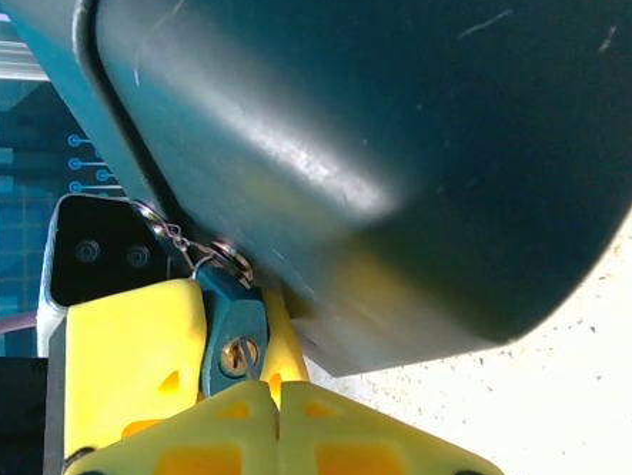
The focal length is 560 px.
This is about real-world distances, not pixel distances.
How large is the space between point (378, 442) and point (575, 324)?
0.535 ft

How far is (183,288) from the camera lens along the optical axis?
0.12 meters

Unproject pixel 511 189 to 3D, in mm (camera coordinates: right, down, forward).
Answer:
(20, -5, 60)

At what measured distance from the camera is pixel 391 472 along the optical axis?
0.07 m

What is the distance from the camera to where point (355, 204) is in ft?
0.21

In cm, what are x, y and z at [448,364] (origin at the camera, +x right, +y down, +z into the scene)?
(6.3, 6.0, 27.7)

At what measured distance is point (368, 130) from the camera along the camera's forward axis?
0.06 metres

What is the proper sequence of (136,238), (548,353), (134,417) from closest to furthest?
(134,417), (136,238), (548,353)

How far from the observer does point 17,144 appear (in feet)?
2.53

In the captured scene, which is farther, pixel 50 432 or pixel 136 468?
pixel 50 432

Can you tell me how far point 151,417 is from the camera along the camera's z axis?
0.364ft

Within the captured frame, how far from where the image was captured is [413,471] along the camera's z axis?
6.8cm

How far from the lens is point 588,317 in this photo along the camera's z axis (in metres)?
0.21

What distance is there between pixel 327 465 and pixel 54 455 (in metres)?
0.07

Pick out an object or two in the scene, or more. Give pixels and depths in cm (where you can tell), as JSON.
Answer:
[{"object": "ring", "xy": [221, 253]}, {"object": "padlock", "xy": [233, 314], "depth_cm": 11.1}]

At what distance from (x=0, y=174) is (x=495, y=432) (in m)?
0.75

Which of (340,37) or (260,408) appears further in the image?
(260,408)
